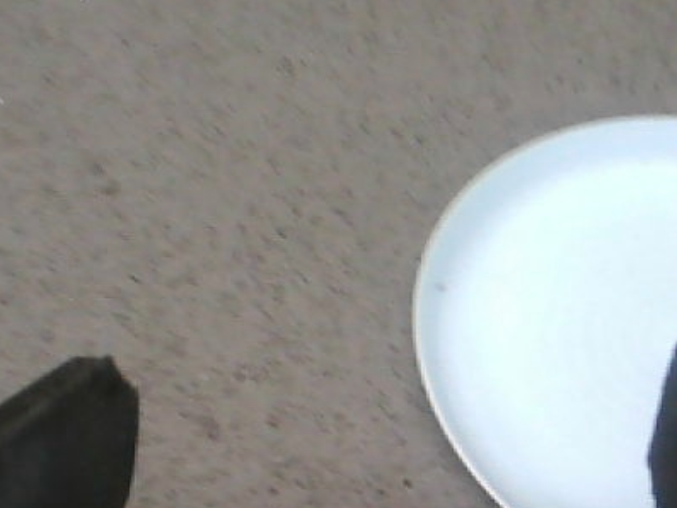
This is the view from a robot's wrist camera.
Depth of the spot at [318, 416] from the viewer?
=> ~275 millimeters
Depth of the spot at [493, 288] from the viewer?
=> ~298 millimeters
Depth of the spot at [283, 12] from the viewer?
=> ~408 millimeters
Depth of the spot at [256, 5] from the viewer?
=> ~413 millimeters
